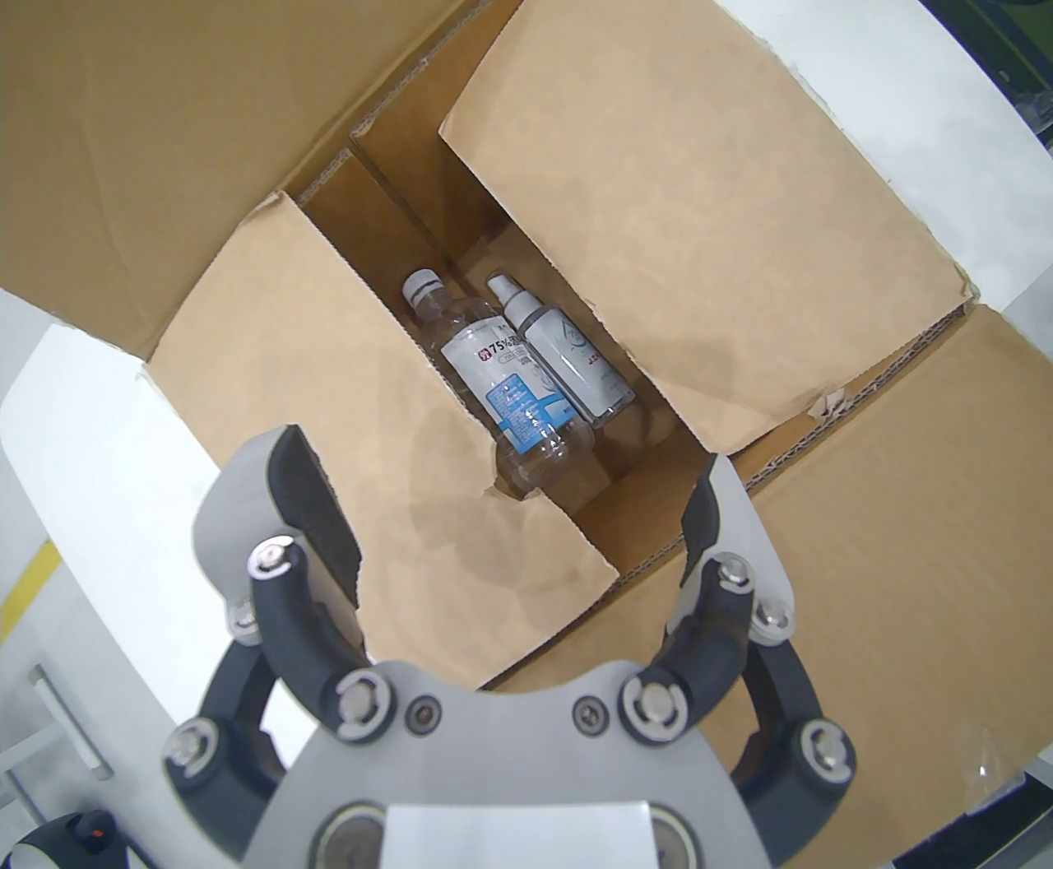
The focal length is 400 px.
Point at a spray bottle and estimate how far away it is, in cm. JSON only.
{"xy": [572, 362], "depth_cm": 28.0}
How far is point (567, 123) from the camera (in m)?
0.18
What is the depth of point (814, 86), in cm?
27.5
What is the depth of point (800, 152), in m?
0.15
